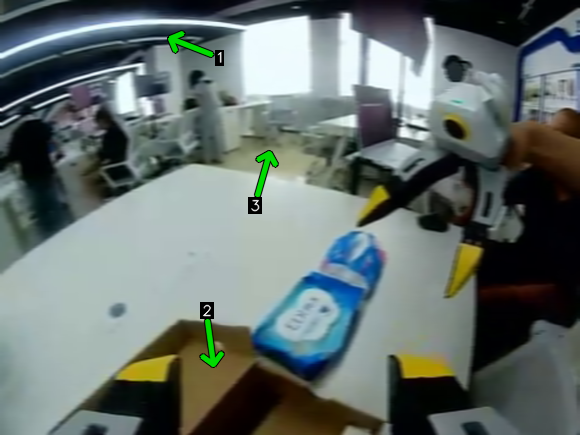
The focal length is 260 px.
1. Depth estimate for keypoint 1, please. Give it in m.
4.40 m
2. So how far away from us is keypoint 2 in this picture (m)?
0.26 m
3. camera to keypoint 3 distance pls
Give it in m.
4.11 m
